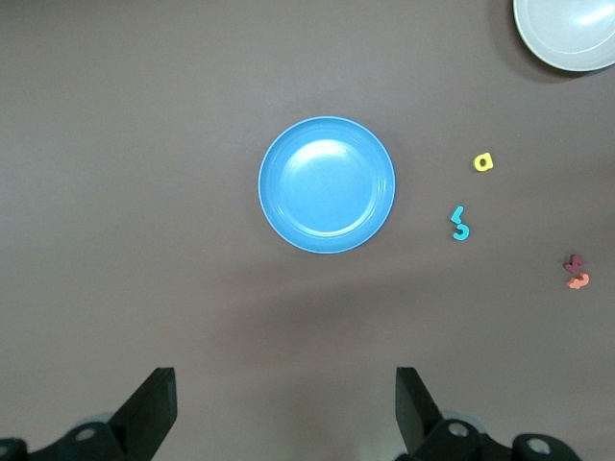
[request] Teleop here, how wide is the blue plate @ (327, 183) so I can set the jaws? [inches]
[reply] Approximately 7.8 in.
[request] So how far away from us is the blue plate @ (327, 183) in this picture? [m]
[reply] It's 0.554 m away.
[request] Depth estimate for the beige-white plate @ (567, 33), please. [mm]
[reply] It's roughly 510 mm from the lens.
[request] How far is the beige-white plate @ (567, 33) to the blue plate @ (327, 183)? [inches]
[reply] Close to 15.3 in.
